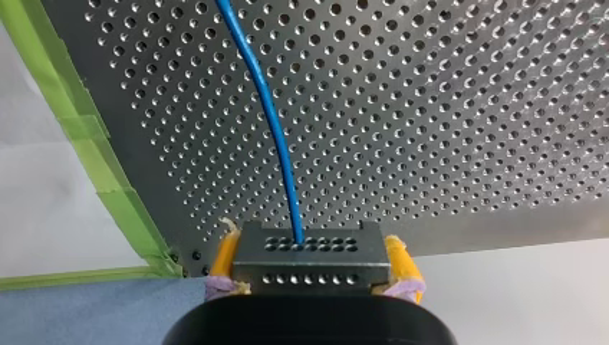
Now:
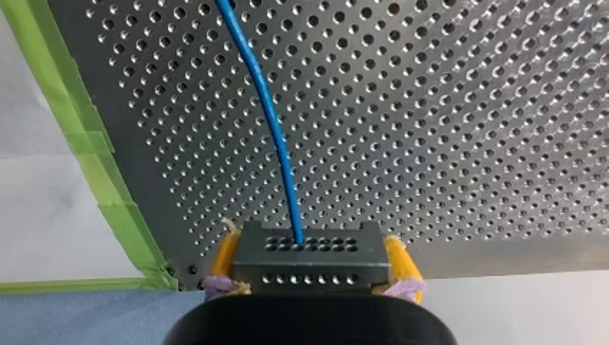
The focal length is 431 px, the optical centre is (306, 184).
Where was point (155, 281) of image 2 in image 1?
[160, 268]
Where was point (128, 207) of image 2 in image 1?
[127, 194]
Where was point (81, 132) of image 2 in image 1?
[74, 117]
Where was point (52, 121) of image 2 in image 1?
[45, 107]
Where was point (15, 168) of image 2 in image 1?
[11, 159]
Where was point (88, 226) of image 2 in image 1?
[88, 215]
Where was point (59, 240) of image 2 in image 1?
[60, 231]
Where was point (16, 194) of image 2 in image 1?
[14, 186]
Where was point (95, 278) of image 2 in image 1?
[99, 268]
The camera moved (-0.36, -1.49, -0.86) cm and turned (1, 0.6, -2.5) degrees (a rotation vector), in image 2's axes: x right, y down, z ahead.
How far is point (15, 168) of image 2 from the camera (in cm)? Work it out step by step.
Same point in image 1: (11, 159)
Lens distortion: small
With the camera's turn undone = (11, 159) rotated by (-1, -0.6, 2.5) degrees = (6, 153)
Disparity in y = 153 - 168 = -15 px
Pixels from centre = 153 - 184 = -31 px
Depth = (focal length * move down - pixels from centre * move ahead) / disparity = (431 * (-1.49) - (-31) * (-0.86)) / (-15) = (-642.19 - 26.66) / (-15) = -668.85 / (-15) = 44.6 cm
